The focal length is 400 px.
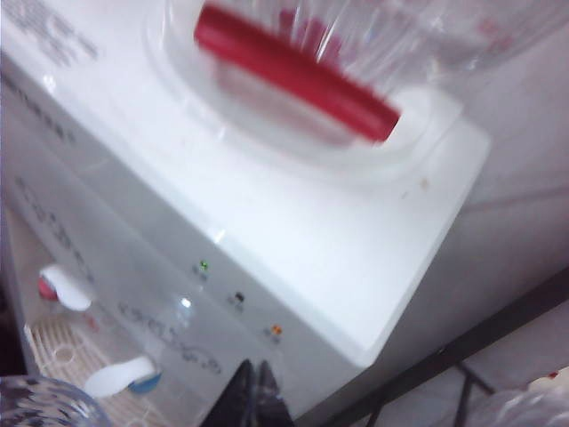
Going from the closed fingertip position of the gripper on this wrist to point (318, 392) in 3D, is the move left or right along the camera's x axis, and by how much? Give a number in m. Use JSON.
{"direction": "right", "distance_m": 0.024}

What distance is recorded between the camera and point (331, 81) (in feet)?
0.628

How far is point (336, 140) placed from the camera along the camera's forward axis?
231 mm

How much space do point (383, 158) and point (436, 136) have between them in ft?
0.285

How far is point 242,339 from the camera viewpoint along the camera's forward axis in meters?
0.215

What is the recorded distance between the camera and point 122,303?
0.891 feet

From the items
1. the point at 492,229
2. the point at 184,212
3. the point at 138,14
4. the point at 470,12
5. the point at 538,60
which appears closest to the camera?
the point at 470,12

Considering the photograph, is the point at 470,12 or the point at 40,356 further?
the point at 40,356

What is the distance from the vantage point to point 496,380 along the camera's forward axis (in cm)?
51.5

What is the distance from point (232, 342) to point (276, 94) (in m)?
0.137

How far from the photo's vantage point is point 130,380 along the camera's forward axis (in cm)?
28.5

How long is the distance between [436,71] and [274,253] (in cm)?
11.7

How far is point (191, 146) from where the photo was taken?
21.1 centimetres

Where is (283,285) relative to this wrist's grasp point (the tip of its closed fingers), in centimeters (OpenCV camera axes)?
(0.6, -0.4, 9.0)

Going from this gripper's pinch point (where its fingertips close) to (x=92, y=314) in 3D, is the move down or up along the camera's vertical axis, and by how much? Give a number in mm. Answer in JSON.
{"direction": "down", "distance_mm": 73}

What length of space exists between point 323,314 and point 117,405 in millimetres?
389

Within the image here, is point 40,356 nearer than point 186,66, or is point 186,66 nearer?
point 186,66

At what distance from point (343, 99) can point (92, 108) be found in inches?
4.91

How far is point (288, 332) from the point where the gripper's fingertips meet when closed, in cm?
9.8

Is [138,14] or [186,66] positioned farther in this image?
[138,14]

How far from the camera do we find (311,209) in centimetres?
21.6

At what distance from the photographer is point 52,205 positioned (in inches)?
10.33

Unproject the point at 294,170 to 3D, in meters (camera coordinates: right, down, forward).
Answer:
(0.003, -0.024, 0.227)

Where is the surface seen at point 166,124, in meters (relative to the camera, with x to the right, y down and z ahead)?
(-0.065, -0.047, 0.214)

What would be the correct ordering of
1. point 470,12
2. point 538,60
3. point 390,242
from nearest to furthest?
point 470,12, point 390,242, point 538,60

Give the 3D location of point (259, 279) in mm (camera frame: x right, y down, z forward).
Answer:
(-14, 31, 186)
